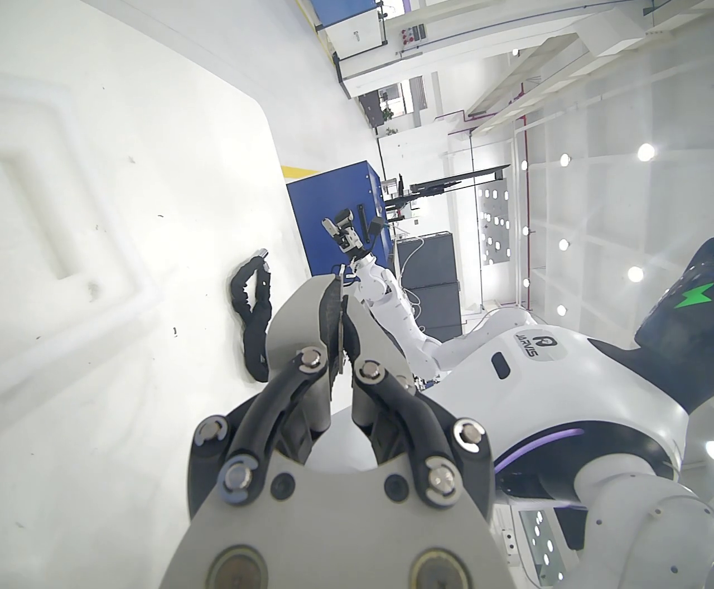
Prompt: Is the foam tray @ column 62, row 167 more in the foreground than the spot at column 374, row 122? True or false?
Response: true

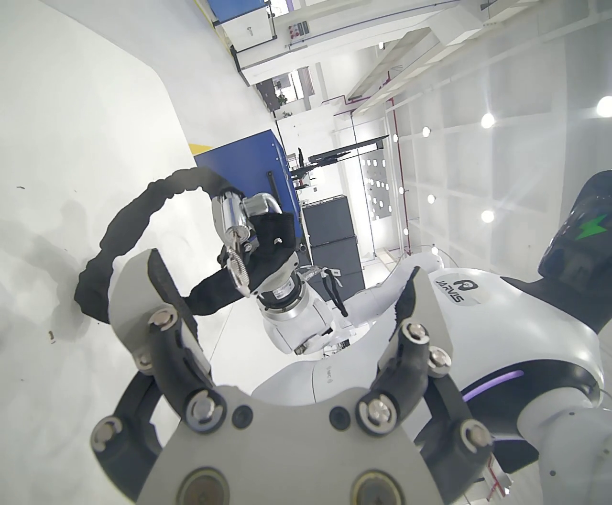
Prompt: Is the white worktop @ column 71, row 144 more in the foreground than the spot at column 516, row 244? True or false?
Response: true

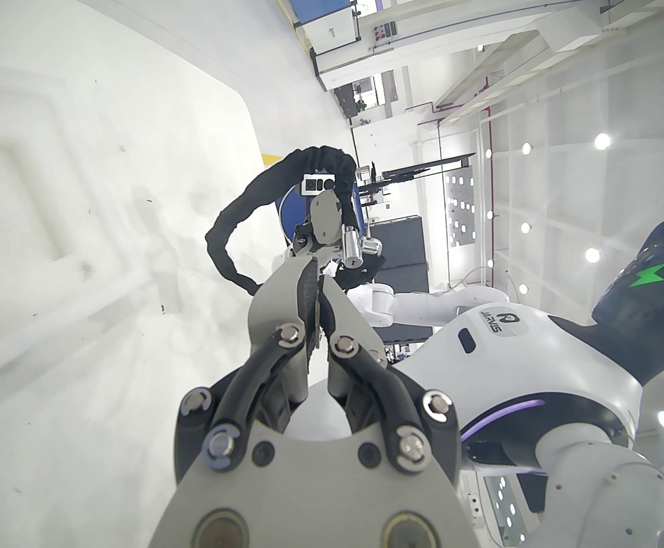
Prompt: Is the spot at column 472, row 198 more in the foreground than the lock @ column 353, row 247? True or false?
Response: false

